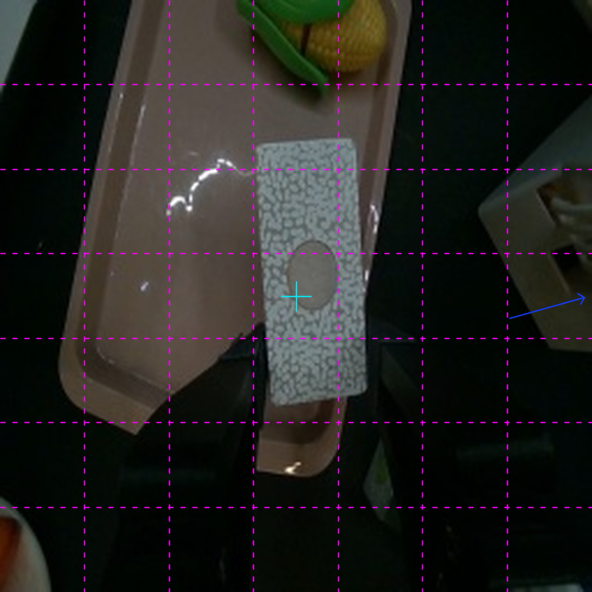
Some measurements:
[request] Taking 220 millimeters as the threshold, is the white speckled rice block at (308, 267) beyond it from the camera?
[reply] no
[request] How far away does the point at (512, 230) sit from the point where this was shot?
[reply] 200 millimeters
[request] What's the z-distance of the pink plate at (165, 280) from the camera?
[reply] 209 millimeters
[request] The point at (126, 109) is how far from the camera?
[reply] 205 millimeters
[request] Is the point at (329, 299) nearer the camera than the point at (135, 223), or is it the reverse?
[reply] the point at (329, 299)
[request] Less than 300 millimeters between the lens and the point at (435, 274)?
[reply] yes
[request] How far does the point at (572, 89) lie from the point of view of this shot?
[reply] 222 millimeters
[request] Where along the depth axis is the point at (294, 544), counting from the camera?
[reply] 204 millimeters
